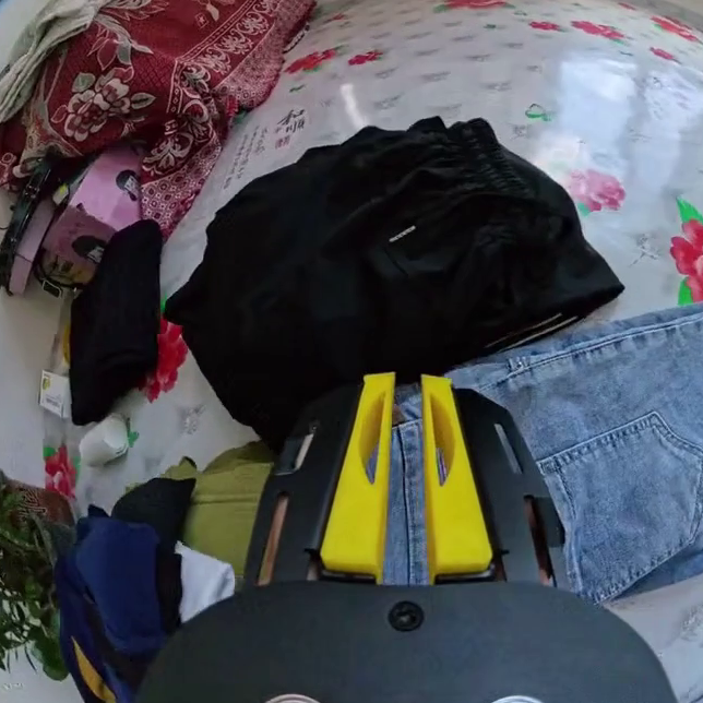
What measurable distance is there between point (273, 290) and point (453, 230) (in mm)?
146

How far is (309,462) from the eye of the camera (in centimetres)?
8.4

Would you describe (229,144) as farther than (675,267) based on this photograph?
Yes

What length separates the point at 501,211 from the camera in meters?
0.20

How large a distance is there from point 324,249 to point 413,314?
8.7 cm

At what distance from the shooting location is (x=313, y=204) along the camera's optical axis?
0.817ft

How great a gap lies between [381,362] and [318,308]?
0.203ft

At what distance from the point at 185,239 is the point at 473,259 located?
1.637 feet

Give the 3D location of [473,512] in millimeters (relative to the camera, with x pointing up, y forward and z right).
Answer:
(-39, 63, 28)

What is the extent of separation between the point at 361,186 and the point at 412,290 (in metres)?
0.11

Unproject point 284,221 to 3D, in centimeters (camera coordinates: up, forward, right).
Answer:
(11.1, 25.3, -6.1)

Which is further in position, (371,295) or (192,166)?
(192,166)

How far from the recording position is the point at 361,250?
23.0cm

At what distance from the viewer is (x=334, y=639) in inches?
1.54

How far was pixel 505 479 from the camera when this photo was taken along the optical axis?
7.0 cm

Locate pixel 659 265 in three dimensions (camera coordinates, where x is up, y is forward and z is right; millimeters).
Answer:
(101, 203, 310)

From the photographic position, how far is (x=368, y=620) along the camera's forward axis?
0.04 meters

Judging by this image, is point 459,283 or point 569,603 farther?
point 459,283

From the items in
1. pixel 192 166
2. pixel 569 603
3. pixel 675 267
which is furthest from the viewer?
pixel 192 166

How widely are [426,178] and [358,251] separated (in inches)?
3.27

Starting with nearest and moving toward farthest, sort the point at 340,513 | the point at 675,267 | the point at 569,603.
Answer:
the point at 569,603 < the point at 340,513 < the point at 675,267

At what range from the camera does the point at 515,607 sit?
3.7 centimetres

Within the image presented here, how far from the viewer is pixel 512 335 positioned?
0.22 m
